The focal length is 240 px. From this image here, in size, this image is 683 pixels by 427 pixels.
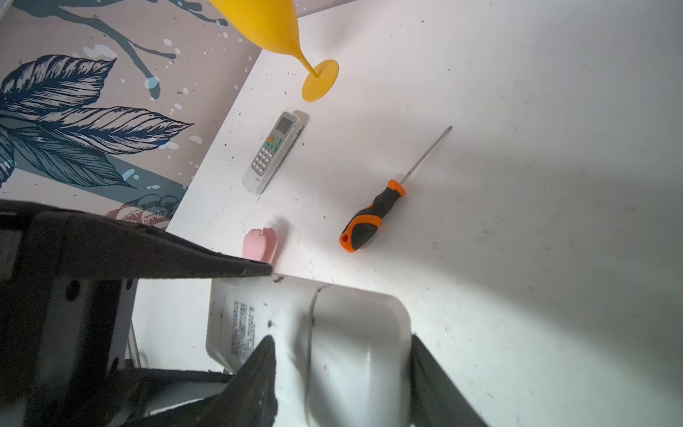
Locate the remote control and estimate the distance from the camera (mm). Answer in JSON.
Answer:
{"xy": [272, 151], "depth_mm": 376}

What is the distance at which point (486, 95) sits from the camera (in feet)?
0.742

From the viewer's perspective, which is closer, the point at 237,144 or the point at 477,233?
the point at 477,233

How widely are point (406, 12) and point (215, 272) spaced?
1.261 feet

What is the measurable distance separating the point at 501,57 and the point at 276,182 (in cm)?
30.6

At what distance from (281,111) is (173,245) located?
0.379 m

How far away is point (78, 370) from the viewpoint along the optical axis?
0.103 metres

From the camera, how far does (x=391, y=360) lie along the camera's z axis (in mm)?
79

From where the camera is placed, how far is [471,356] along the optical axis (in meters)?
0.169

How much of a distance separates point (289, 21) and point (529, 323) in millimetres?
377

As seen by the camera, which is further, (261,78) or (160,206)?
(160,206)

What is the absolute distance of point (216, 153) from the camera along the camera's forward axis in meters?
0.538

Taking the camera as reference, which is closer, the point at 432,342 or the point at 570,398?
the point at 570,398

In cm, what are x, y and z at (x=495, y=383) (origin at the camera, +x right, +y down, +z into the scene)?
(10.2, 10.7, 15.7)

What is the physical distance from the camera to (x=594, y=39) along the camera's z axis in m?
0.190

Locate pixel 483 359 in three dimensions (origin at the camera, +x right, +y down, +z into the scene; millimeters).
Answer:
(98, 96, 164)

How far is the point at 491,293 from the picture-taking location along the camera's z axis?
17.4 centimetres

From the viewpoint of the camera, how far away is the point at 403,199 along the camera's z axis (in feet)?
0.784
